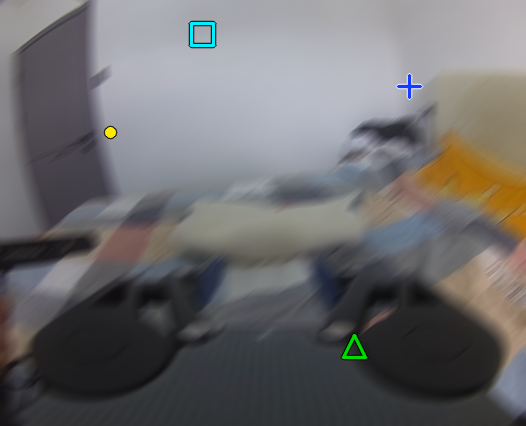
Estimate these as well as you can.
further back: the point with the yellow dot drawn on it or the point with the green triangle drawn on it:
The point with the yellow dot drawn on it
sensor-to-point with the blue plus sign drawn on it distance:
1.34 meters
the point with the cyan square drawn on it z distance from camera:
1.20 meters
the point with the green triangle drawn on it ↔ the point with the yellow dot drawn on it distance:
1.76 meters
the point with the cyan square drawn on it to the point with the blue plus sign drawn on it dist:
1.42 meters
